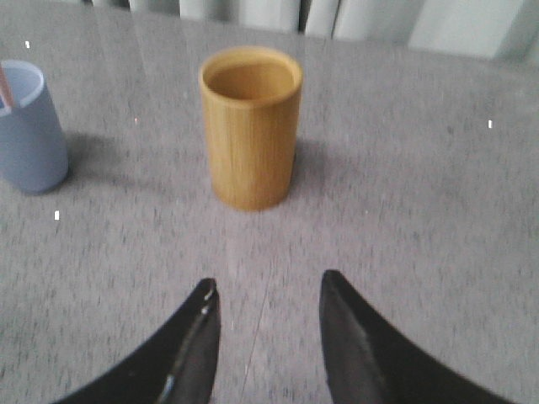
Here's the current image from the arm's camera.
For this image, determine the depth of the blue cup near x=29, y=126. I need it in cm.
=> 33.6
For this image, determine the depth of the grey speckled table near x=421, y=210. I need it in cm.
=> 39.8
For this image, determine the depth of the bamboo cup near x=250, y=126. I need it in cm.
=> 29.8
